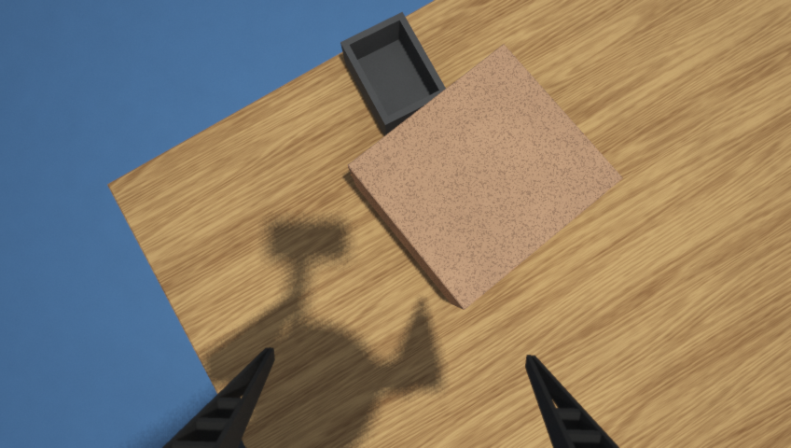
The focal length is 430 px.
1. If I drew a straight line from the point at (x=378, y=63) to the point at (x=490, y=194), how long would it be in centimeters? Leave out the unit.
17
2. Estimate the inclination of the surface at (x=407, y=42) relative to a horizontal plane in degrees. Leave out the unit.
88
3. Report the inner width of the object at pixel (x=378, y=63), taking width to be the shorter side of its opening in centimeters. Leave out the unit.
5
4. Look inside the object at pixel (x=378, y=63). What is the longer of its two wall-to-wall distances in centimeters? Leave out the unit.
7
